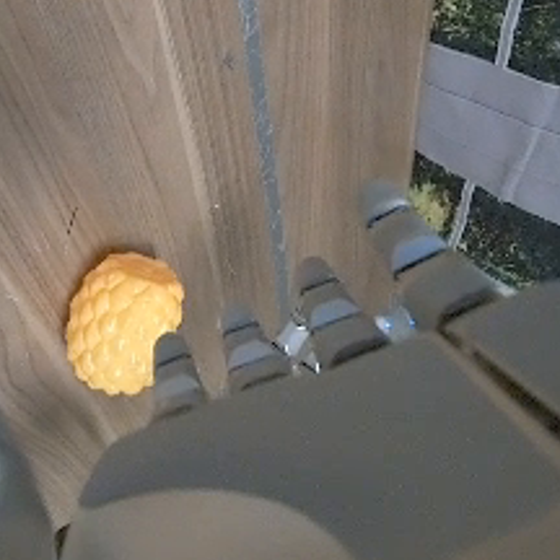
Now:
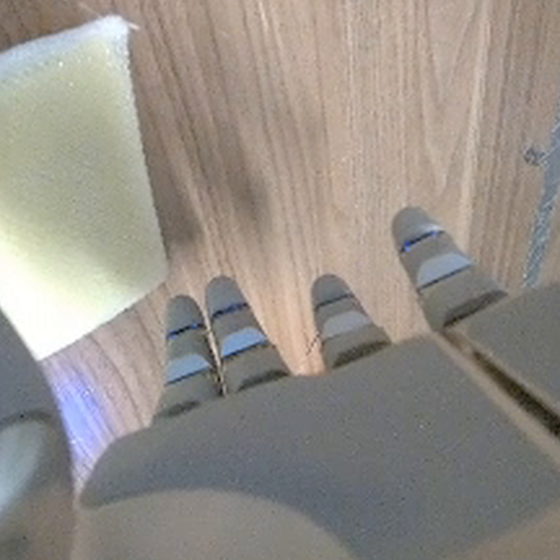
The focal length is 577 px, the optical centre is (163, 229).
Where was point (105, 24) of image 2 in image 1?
out of view
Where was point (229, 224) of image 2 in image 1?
out of view
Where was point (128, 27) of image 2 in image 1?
out of view
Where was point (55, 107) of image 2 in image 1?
out of view
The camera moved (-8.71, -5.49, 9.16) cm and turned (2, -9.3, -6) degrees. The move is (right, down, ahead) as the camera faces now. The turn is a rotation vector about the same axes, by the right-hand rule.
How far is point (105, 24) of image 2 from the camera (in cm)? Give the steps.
In image 1: out of view, so can't triangulate
Depth: about 17.8 cm
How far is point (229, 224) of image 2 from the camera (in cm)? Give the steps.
In image 1: out of view, so can't triangulate
Depth: about 25.8 cm
